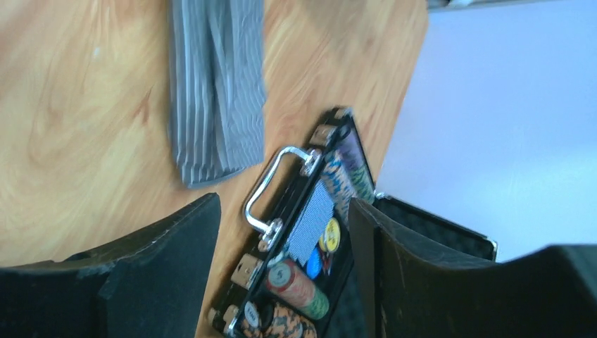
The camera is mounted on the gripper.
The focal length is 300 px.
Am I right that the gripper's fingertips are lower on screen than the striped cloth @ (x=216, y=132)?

Yep.

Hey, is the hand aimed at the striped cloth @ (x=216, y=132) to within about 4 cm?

Nope.

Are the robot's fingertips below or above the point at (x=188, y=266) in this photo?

Above.

